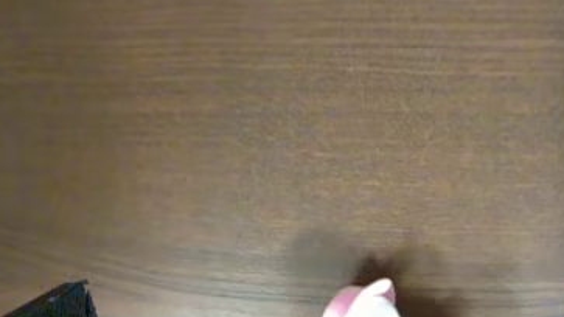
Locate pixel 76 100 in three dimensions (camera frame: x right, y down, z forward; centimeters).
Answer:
(-16.3, -4.7, 42.3)

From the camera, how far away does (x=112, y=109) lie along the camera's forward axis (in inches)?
16.22

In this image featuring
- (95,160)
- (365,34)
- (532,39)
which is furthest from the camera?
(95,160)

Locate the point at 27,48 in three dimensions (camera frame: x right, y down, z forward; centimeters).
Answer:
(-20.9, -9.1, 43.5)

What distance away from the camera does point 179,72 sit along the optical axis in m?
0.39

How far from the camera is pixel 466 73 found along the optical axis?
320 millimetres

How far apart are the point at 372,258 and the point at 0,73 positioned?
34.3 cm

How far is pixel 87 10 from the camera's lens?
1.355 feet

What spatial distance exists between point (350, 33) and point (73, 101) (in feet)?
0.76

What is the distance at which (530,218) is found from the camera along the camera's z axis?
1.026 feet

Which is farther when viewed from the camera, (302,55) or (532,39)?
(302,55)

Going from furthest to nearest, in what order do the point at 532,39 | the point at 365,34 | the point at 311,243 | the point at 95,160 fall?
the point at 95,160
the point at 311,243
the point at 365,34
the point at 532,39

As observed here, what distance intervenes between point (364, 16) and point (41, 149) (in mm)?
286

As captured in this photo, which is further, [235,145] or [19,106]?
[19,106]

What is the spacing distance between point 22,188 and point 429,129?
33.7 cm

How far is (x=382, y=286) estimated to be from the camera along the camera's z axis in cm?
32.9

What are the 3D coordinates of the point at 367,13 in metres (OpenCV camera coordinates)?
(0.059, -0.100, 0.339)

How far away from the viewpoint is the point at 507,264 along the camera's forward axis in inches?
12.60

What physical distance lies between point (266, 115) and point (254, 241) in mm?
93

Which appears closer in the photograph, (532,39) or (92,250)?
(532,39)

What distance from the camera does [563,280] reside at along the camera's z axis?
0.31 meters

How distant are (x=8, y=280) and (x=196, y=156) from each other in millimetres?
207

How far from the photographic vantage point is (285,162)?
36.7cm
